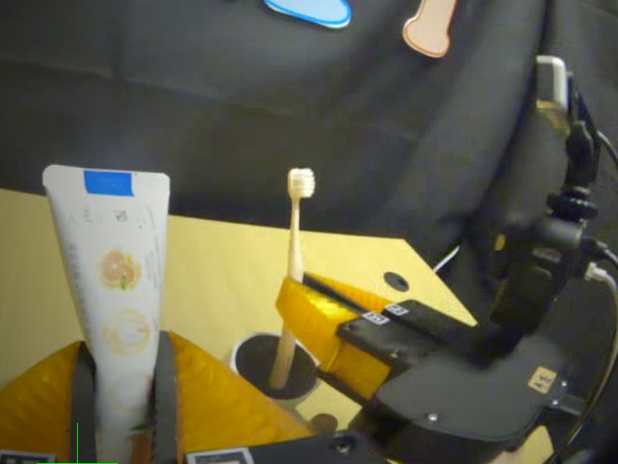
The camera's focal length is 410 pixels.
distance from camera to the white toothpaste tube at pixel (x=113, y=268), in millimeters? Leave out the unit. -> 102
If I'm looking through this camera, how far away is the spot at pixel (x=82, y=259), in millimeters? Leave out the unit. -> 97
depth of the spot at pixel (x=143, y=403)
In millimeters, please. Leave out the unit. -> 108
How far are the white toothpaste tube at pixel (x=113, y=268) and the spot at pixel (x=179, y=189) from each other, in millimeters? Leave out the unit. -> 689
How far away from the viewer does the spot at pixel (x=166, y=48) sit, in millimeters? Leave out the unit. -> 582
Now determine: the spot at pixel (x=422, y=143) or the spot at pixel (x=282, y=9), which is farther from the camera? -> spot at pixel (x=422, y=143)
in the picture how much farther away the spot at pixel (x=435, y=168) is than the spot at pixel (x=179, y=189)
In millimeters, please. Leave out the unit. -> 262
